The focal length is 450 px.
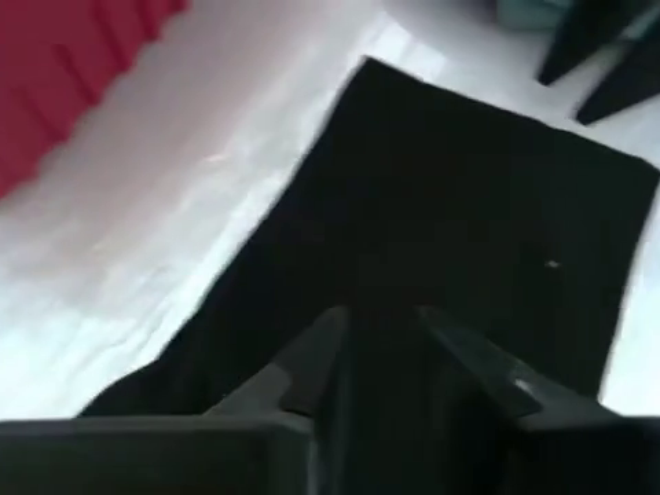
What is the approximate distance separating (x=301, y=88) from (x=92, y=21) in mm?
131

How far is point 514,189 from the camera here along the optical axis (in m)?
0.300

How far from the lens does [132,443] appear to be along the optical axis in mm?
36

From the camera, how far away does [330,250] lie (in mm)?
271

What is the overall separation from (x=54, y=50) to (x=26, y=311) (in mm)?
143

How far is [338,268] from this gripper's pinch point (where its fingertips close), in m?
0.159

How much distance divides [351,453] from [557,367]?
5.29 inches

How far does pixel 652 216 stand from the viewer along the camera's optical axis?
315mm

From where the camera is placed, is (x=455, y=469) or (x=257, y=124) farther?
(x=257, y=124)

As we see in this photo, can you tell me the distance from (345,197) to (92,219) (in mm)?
154

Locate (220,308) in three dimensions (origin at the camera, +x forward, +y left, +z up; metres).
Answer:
(0.254, 0.062, -0.035)

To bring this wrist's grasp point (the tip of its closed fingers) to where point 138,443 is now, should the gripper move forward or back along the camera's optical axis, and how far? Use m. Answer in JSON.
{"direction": "back", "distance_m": 0.073}

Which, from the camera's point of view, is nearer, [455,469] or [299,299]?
[455,469]

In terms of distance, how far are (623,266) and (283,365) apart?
298 millimetres

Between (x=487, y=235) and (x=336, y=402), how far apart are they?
0.744ft

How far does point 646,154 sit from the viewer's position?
13.06 inches

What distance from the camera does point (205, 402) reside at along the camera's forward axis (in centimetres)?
23.6

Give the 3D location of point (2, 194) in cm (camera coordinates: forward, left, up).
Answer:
(26.3, 19.2, 3.1)

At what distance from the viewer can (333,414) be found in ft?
0.261

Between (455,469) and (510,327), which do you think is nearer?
(455,469)

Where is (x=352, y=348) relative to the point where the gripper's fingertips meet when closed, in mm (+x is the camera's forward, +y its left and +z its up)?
(144, -1, -37)

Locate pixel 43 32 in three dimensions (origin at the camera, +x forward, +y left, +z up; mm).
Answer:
(229, 146, 110)

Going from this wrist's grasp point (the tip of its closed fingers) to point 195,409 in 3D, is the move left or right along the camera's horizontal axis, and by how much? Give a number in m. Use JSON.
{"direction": "left", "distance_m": 0.083}

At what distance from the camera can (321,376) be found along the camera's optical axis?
0.231ft

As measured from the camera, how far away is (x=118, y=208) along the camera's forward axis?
0.893 feet
